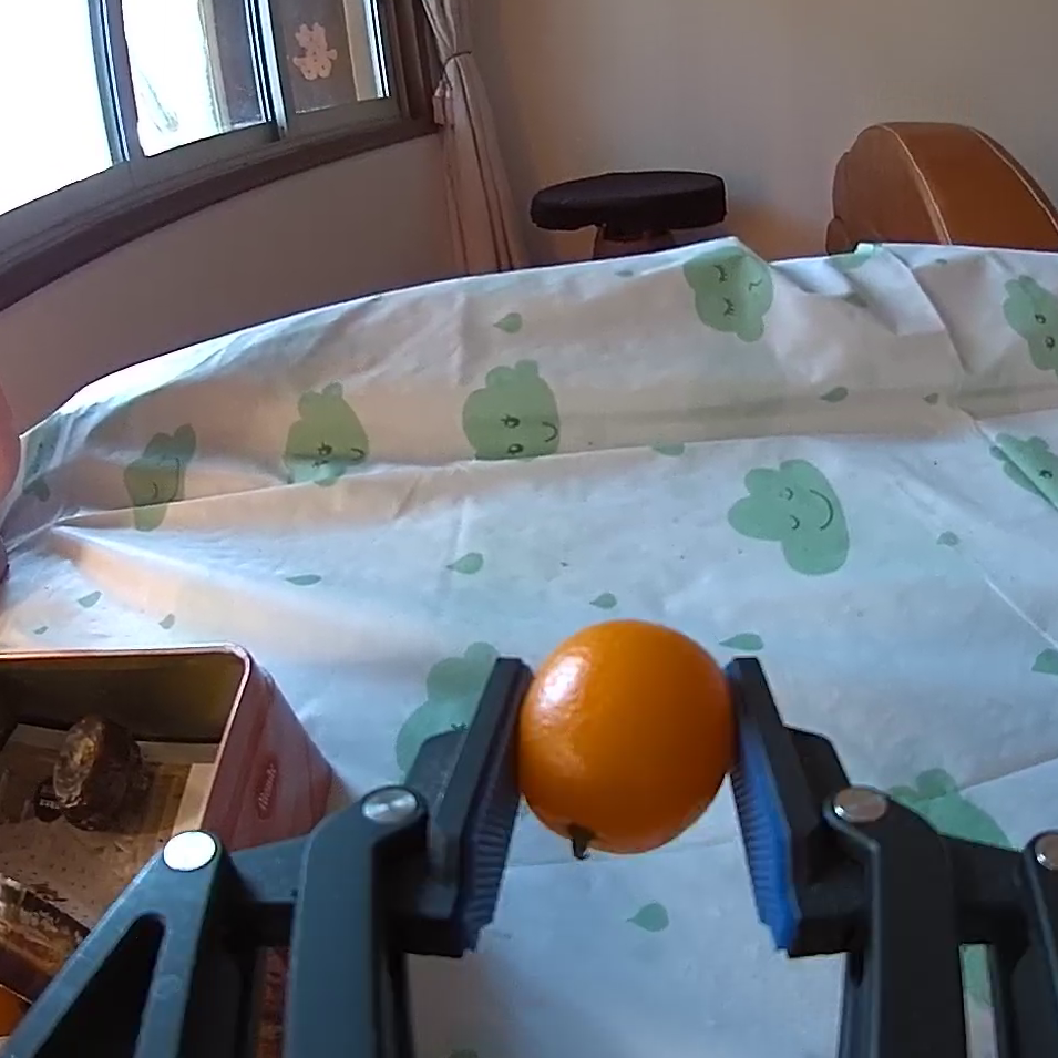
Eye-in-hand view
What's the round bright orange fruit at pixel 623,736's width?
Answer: The breadth of the round bright orange fruit at pixel 623,736 is about 3.3 centimetres.
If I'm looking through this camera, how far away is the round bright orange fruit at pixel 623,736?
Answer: The estimated depth of the round bright orange fruit at pixel 623,736 from the camera is 9.3 centimetres.
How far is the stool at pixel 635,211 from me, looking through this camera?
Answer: The camera sees the stool at pixel 635,211 at a depth of 180.8 centimetres.
